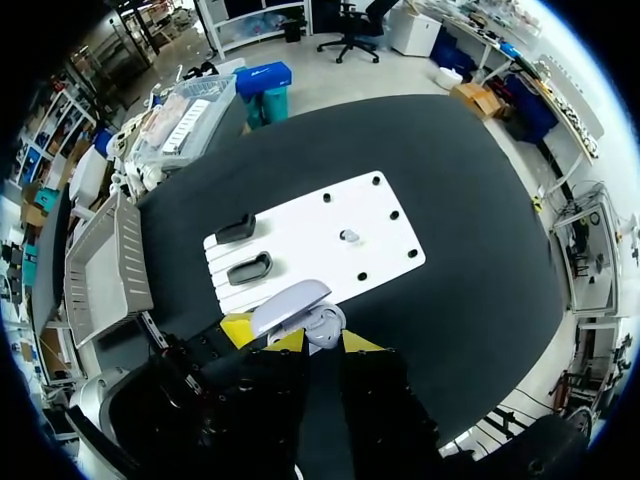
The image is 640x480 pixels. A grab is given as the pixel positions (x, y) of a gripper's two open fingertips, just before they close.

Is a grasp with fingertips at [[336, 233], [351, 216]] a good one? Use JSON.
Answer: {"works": false, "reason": "slips"}

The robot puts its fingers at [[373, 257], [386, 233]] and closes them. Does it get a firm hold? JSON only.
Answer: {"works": false, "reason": "misses"}

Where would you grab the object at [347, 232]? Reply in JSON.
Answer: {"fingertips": [[342, 251], [355, 230]]}

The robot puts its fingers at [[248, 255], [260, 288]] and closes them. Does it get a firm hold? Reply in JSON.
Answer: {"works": true}

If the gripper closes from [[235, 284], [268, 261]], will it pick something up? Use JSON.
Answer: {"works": false, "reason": "finger_hits_object"}

